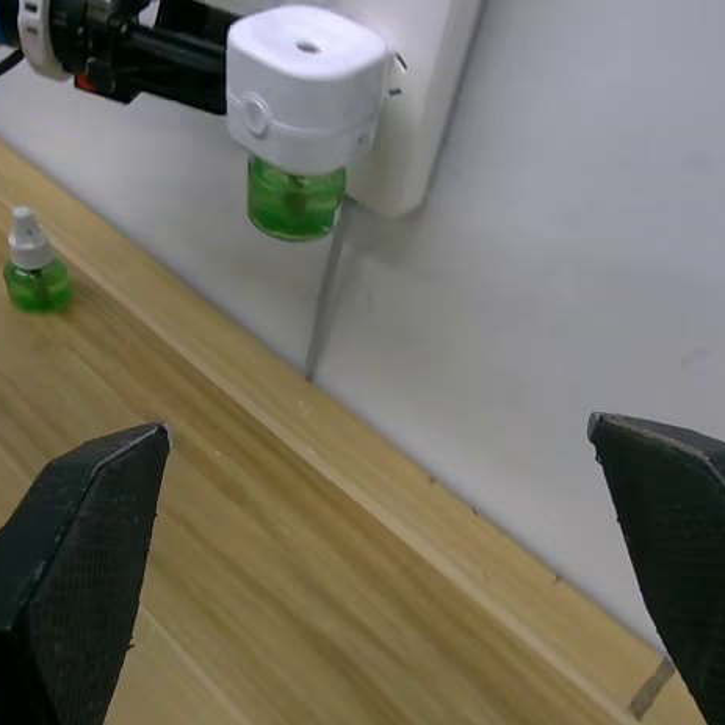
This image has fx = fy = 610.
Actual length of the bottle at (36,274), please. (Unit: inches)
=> 3.0 inches
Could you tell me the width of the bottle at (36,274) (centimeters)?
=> 3.6 centimeters
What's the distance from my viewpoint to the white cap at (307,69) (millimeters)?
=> 215 millimeters
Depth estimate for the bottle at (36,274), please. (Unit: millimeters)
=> 446 millimeters
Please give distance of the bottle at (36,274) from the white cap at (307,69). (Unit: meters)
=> 0.312 meters
